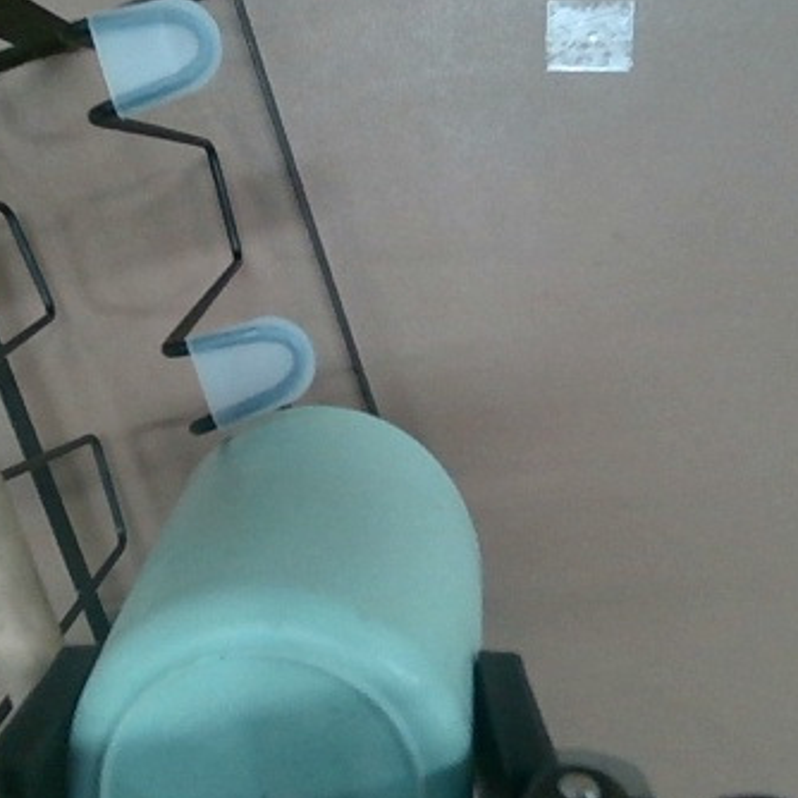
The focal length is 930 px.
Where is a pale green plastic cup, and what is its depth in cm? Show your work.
Location: (273, 729)
Edge pixels: (96, 667), (471, 667)
Size in the image = 471 - 96 = 375 px
Actual size: about 5.3 cm
Distance from the camera = focal length * actual size / size in the image = 930 * 5.3 / 375 = 13.1 cm
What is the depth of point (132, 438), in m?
0.35
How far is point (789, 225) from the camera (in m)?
0.33
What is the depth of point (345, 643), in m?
0.12
